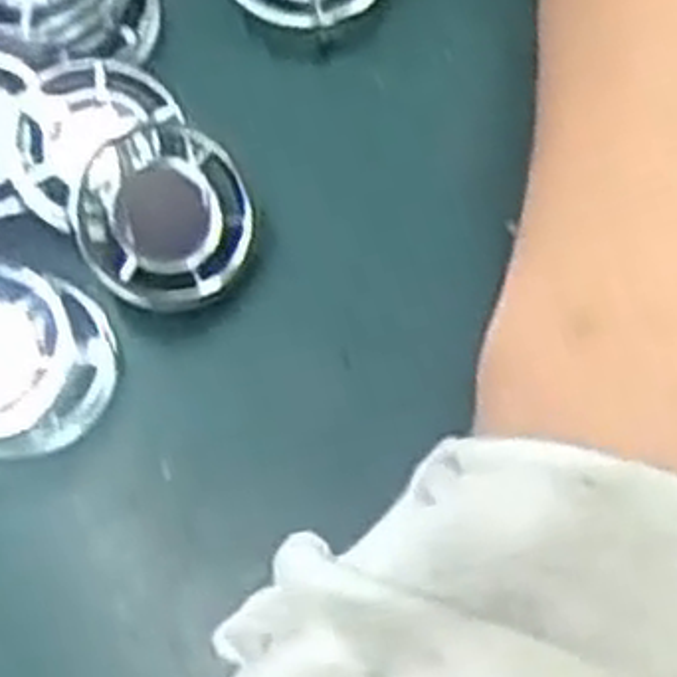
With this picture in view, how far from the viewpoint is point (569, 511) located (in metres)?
0.219

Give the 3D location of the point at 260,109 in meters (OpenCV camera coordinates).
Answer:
(-0.017, -0.050, 0.341)

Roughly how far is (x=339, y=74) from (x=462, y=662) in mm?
180

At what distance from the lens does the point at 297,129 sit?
0.340 metres

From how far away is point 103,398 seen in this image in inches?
12.45

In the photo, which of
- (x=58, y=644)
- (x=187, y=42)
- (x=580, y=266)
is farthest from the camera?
(x=187, y=42)

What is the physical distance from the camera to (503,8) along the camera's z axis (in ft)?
1.160

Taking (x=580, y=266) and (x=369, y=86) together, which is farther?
(x=369, y=86)

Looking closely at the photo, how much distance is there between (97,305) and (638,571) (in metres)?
0.150

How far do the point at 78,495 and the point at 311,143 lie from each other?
0.093m

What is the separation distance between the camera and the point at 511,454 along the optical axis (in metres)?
0.231

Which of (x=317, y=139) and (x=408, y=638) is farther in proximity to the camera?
(x=317, y=139)

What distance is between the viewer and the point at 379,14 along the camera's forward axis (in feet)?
1.147

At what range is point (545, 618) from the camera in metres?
0.205

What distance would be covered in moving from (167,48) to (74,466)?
99mm

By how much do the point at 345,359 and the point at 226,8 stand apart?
90 millimetres

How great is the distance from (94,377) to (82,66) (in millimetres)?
69

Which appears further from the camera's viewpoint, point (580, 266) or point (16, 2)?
point (16, 2)

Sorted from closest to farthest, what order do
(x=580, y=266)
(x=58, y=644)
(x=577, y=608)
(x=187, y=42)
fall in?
(x=577, y=608), (x=580, y=266), (x=58, y=644), (x=187, y=42)

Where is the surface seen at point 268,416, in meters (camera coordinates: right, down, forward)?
(-0.015, 0.017, 0.320)

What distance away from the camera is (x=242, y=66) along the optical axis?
13.66 inches

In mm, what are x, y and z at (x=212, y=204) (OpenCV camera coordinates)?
(-26, -28, 325)

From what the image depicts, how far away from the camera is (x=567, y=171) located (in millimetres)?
269
